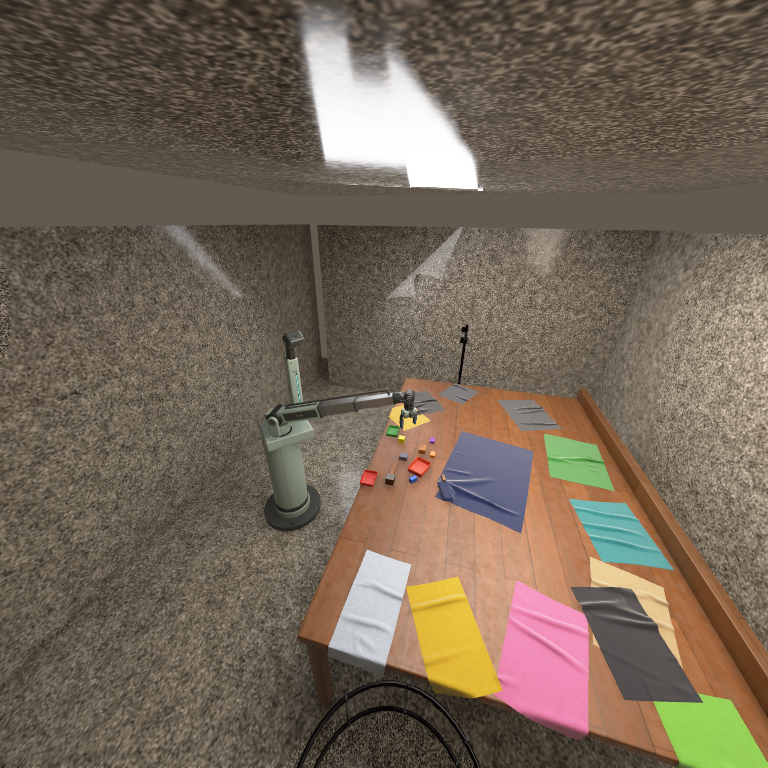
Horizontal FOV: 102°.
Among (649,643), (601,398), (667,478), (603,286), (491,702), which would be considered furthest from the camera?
(601,398)

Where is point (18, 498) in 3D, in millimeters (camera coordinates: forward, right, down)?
(1627, -1936, 606)

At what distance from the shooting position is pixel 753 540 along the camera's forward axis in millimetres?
1725

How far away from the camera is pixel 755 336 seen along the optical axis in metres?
1.86

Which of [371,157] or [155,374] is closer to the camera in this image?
[371,157]

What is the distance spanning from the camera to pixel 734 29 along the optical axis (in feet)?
1.59

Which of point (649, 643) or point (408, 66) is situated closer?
point (408, 66)

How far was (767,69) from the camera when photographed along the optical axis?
0.61 metres

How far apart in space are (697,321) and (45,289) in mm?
4234

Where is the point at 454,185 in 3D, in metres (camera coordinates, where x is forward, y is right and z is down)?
(2.578, 0.592, -1.666)

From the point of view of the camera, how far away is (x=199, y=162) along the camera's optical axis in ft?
5.54

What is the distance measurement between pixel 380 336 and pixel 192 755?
373.3 centimetres

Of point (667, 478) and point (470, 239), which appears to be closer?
point (667, 478)

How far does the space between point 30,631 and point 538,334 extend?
4747mm

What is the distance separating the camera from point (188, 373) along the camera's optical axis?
8.450 feet

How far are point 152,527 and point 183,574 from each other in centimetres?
51.4

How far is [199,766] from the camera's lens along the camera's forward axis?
1.43 m

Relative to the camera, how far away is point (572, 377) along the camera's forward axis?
3.79 meters

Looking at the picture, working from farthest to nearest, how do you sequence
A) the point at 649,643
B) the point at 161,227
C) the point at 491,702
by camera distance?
the point at 161,227, the point at 649,643, the point at 491,702

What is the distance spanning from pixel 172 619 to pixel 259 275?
2.99 meters

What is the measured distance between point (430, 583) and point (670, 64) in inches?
70.93

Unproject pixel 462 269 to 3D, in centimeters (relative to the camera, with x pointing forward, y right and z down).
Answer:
(354.9, 90.7, -132.3)

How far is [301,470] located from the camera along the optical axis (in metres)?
2.47
